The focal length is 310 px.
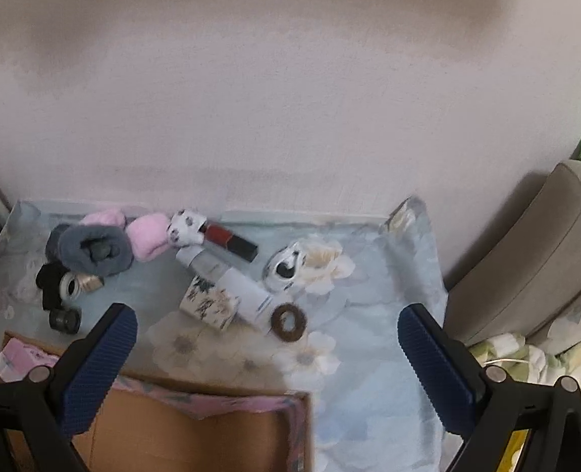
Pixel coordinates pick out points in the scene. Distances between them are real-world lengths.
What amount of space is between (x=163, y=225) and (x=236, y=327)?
16.6 cm

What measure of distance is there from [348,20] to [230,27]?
10.6 centimetres

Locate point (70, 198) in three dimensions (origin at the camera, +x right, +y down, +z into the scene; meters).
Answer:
(-0.337, -0.053, 0.387)

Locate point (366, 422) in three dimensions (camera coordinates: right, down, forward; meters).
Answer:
(0.090, 0.212, 0.300)

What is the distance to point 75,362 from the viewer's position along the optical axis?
6.3 cm

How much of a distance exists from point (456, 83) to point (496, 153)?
0.131 m

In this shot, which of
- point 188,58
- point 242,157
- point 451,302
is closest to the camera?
point 188,58

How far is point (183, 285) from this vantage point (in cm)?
38.1

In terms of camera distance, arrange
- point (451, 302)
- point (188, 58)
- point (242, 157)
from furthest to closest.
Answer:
point (451, 302)
point (242, 157)
point (188, 58)

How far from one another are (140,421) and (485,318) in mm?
545

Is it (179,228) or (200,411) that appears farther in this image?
(179,228)

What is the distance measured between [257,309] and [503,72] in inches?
16.11

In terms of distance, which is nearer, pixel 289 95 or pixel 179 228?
pixel 289 95

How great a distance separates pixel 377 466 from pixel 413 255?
278 millimetres

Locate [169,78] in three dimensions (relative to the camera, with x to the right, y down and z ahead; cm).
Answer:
(-11.8, -15.6, 26.1)

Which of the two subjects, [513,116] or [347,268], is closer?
[513,116]

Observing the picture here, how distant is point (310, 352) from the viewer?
0.348m

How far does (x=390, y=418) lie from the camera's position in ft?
0.992

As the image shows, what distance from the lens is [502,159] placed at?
343 mm

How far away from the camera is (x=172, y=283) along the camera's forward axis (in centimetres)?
38.0

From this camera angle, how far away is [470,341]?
0.503 meters

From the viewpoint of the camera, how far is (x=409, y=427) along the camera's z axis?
11.64 inches

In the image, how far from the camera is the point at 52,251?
1.023 ft
